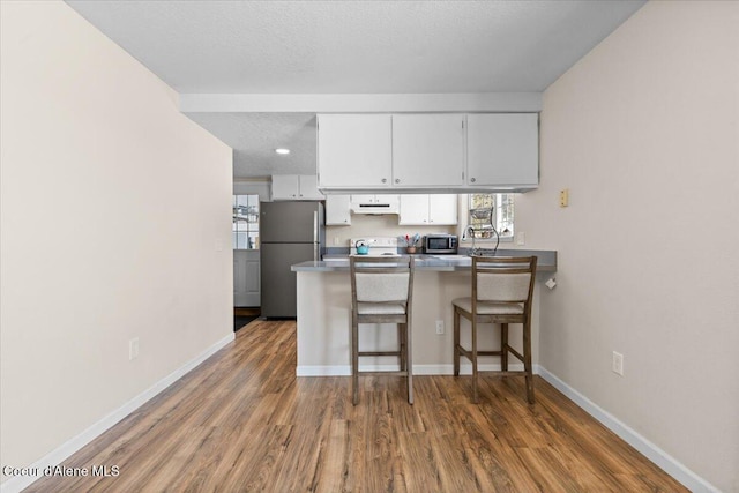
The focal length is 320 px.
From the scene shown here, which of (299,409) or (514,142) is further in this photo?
(514,142)

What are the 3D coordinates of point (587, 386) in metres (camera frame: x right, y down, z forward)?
(1.40, 0.90, 2.04)

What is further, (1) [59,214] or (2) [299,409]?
(2) [299,409]

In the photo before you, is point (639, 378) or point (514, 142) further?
point (514, 142)

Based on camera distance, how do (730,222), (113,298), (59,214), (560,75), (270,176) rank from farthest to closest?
1. (270,176)
2. (560,75)
3. (113,298)
4. (59,214)
5. (730,222)

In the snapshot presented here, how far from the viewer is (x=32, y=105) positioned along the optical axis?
1.45m

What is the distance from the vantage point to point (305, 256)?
4.53 m

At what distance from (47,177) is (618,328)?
120 inches

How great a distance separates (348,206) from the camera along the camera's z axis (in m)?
4.77

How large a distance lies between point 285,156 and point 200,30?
6.68 feet

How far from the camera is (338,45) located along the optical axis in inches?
75.7

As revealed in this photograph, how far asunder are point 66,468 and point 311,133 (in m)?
2.77

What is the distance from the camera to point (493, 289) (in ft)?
7.02

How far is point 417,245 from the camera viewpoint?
196 inches

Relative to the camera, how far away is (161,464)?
1.55m

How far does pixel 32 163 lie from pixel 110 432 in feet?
4.89

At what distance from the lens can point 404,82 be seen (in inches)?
94.6

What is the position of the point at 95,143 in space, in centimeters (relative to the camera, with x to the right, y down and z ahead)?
(-154, -58, 179)

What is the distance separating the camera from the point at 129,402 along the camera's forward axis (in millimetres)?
2020

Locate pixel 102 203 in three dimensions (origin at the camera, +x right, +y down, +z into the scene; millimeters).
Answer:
(-1538, -246, 1834)

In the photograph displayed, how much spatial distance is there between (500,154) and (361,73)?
1.29 meters

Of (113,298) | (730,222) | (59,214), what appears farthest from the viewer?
(113,298)

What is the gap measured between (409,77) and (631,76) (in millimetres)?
1314
